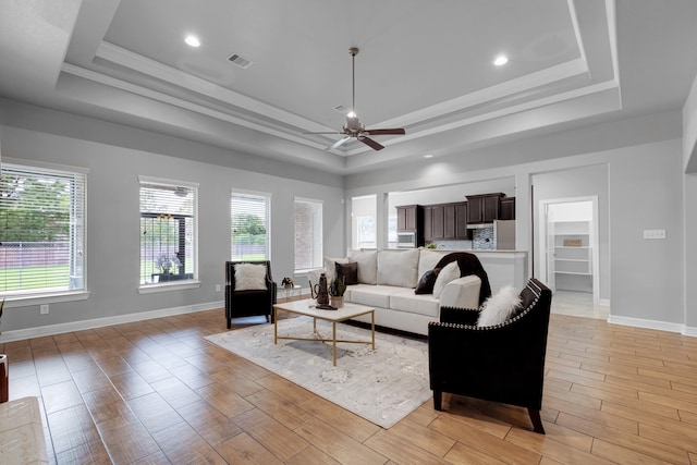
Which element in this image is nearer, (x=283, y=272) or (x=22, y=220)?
(x=22, y=220)

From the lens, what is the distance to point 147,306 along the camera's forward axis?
4914mm

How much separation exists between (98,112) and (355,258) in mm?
4054

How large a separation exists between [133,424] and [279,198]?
16.3ft

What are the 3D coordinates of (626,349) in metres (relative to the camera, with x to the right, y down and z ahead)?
(3.08, 1.29, 3.60)

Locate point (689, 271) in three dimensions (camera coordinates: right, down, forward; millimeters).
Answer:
(4303, 494, 4102)

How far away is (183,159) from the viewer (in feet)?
17.6

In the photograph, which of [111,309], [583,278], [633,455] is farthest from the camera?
[583,278]

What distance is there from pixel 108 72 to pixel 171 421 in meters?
4.03

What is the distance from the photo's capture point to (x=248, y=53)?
12.1 feet

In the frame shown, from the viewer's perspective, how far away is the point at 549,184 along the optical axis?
23.4 ft

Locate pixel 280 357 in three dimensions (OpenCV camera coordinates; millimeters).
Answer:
(-693, 1276, 3314)

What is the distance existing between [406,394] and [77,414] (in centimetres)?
234

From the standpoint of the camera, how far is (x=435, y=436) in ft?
6.60

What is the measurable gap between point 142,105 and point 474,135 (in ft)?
16.5

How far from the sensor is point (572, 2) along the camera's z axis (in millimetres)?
2717

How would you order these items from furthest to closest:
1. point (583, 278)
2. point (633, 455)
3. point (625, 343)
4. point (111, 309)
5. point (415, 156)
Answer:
point (583, 278) → point (415, 156) → point (111, 309) → point (625, 343) → point (633, 455)

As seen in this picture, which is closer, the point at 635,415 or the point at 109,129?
the point at 635,415

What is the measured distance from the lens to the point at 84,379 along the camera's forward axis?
9.20ft

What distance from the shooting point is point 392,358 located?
325 centimetres

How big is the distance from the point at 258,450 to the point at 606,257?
23.3ft

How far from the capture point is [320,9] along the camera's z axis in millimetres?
2971

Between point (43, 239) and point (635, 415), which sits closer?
point (635, 415)
